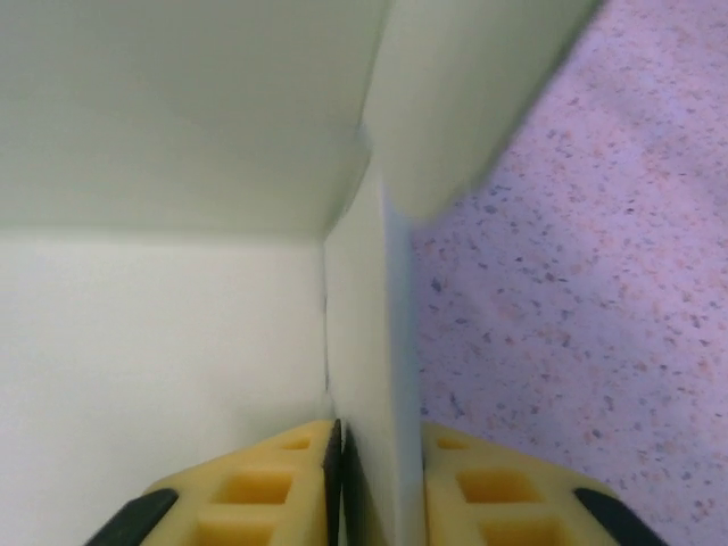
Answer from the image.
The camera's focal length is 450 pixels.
What's the z-distance of the paper box at (375, 341) from the camera?
(A) 71 mm (B) 108 mm
Answer: A
What's the z-distance of the spot at pixel (151, 254) from the camera?
(A) 109 mm (B) 48 mm (C) 72 mm
Answer: A
What's the z-distance of the spot at pixel (468, 333) from the camera?
(A) 90 mm (B) 63 mm (C) 129 mm
Answer: C
What's the z-distance of the spot at pixel (126, 173) from the camera?
(A) 125 mm (B) 58 mm (C) 85 mm (D) 184 mm
Answer: C
What's the z-distance of the spot at pixel (2, 292) from the camera?
(A) 100 mm (B) 59 mm (C) 35 mm (D) 20 mm
Answer: A
